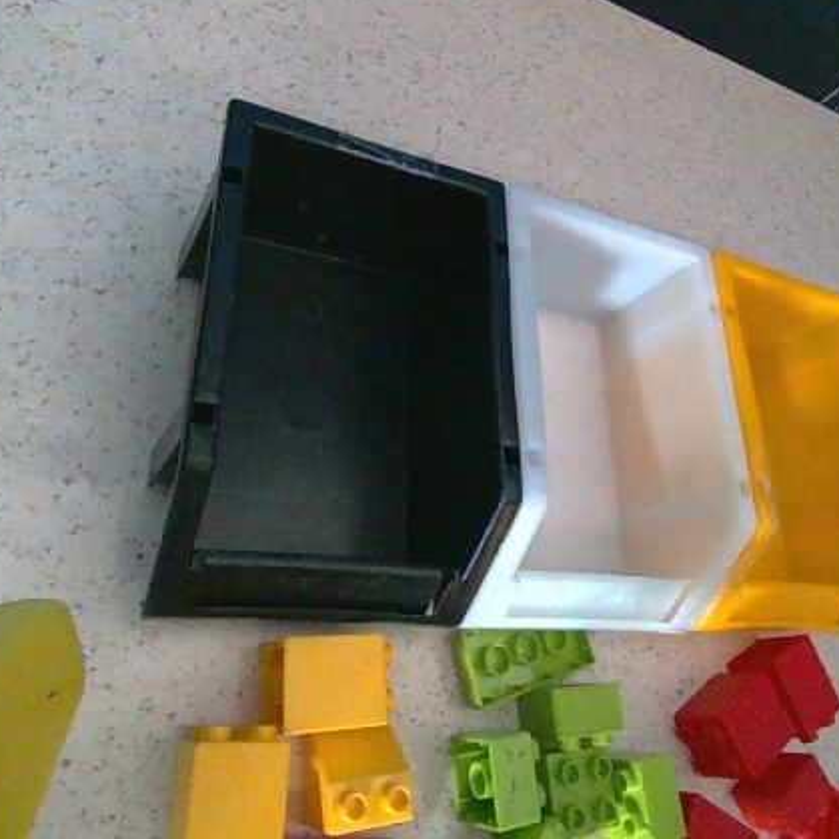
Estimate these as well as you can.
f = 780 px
Prompt: Would someone who claims the loose bricks at x=551, y=771 lies left of the image centre be mistaken?
Response: yes

Prompt: Would swinging the camera right bring the loose bricks at x=551, y=771 closer to the middle of the image?
Response: yes

Prompt: If every pixel's x were replaced by width minus x, which side would the white bin at x=613, y=259 land on, left or right?
Response: left

